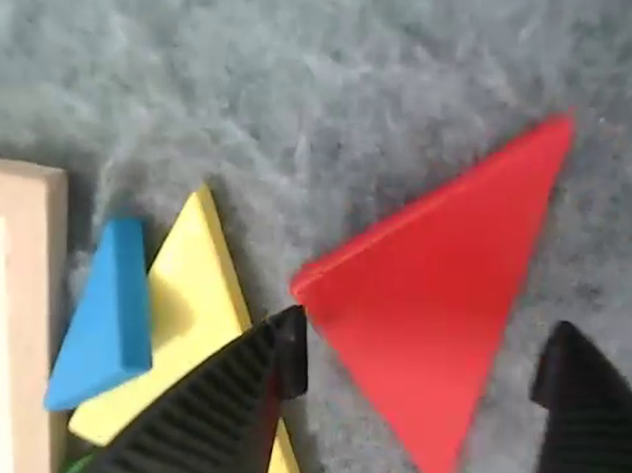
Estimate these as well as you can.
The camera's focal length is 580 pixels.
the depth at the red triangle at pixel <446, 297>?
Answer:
approximately 5.0 in
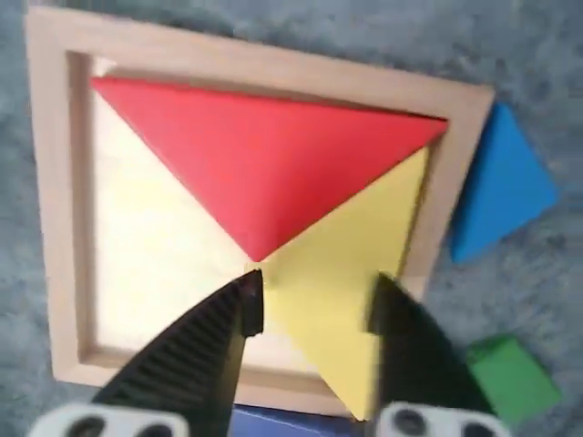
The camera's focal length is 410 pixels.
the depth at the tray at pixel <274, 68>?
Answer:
approximately 4.3 in
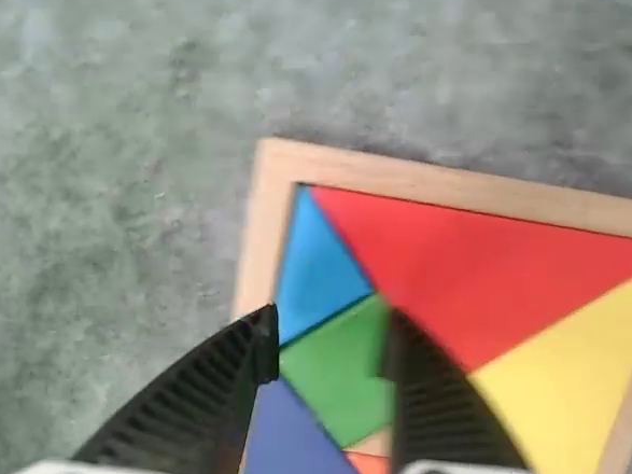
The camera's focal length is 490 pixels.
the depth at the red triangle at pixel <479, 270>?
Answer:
approximately 5.2 in
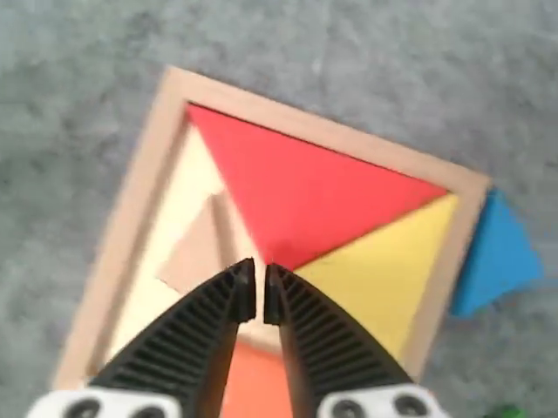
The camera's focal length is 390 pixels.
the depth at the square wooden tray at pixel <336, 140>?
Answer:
approximately 5.5 in
